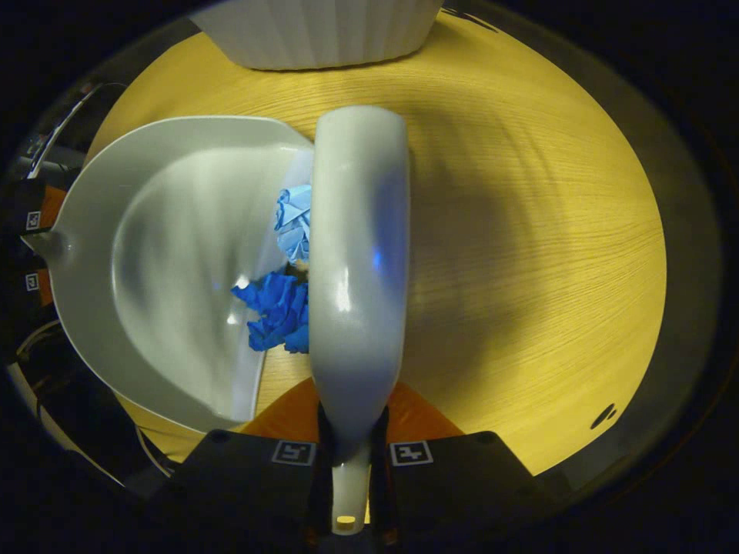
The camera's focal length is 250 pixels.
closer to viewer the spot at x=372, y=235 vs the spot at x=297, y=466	the spot at x=297, y=466
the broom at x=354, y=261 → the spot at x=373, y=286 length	1.1 cm
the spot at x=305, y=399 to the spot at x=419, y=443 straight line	5.9 cm
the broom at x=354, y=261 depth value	8.5 cm
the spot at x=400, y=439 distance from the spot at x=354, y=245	8.2 cm
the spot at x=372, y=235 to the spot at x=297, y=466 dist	8.7 cm
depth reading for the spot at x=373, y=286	8.6 cm
